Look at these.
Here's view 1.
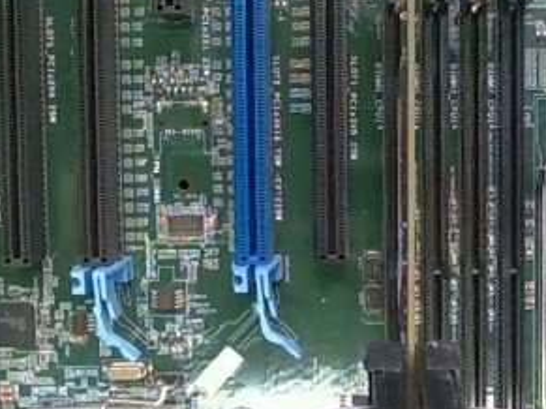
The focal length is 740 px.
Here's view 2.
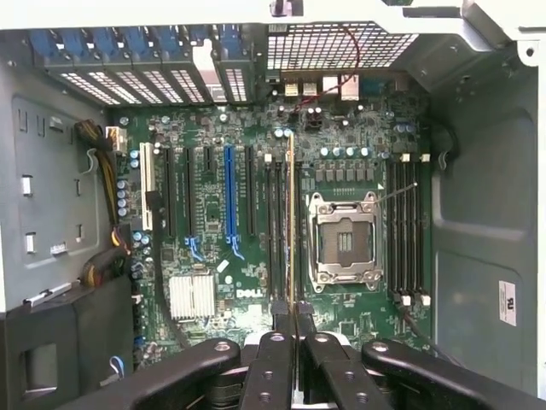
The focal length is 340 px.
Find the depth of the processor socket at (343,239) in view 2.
~34.8 cm.

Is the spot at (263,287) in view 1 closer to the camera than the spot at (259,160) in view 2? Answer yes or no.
Yes.

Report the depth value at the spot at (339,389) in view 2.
~7.8 cm.

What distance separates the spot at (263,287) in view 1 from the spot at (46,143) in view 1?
~7.2 cm.

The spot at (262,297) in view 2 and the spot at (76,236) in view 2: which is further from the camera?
The spot at (262,297) in view 2.

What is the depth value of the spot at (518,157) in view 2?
~22.4 cm.

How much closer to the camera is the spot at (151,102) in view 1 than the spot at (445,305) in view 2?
12.9 cm.

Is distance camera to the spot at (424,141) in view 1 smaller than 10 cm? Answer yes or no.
No.

